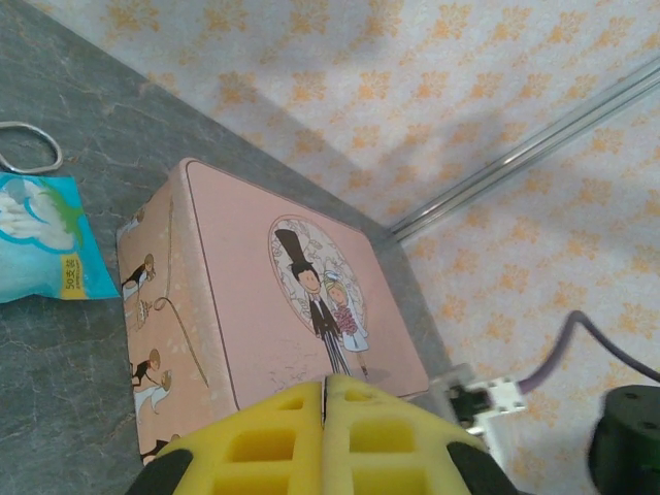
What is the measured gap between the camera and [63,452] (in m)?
0.203

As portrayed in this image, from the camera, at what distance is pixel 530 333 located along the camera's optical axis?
0.696m

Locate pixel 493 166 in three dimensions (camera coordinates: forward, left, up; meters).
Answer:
(0.788, -0.329, 0.160)

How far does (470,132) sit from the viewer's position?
706mm

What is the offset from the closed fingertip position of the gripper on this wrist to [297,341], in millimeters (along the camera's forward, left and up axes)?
(162, 19, -24)

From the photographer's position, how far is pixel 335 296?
0.324 m

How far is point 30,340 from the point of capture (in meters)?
0.216

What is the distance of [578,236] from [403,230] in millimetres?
322

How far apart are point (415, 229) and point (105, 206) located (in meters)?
0.668

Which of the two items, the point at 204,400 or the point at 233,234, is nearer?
the point at 204,400

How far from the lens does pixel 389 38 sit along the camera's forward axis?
0.517m

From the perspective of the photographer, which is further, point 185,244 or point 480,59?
point 480,59

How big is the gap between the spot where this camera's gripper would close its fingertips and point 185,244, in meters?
0.169

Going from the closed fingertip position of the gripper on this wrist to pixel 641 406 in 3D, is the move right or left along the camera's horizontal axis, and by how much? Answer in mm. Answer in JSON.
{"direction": "right", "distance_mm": 157}

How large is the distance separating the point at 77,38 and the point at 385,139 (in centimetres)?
43.9

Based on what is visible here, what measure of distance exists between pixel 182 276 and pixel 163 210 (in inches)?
2.12

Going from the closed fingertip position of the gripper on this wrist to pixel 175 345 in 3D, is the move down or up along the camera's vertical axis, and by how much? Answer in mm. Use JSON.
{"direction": "down", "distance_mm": 20}

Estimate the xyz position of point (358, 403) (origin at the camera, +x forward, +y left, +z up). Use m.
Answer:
(0.078, -0.006, -0.030)

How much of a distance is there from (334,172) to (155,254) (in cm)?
47.4

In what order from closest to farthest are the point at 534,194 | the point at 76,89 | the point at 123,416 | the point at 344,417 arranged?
the point at 344,417 → the point at 123,416 → the point at 76,89 → the point at 534,194

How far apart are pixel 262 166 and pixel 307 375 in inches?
13.80

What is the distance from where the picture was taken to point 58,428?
206 mm

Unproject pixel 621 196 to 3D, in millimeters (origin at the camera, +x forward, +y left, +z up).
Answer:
(669, -494, 87)

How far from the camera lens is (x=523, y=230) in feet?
2.462

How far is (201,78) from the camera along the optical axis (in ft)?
1.603

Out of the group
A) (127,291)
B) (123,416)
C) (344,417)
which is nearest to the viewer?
(344,417)
